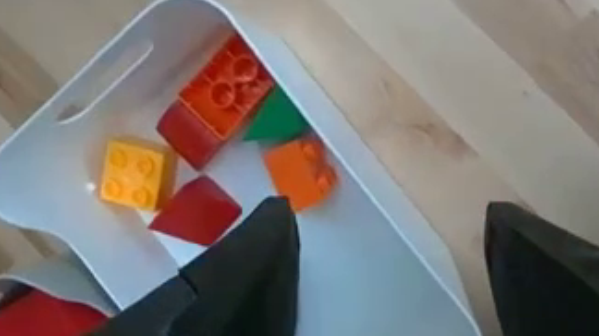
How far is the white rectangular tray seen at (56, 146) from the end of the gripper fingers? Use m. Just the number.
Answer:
0.231
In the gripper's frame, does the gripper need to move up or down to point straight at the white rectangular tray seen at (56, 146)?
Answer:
down
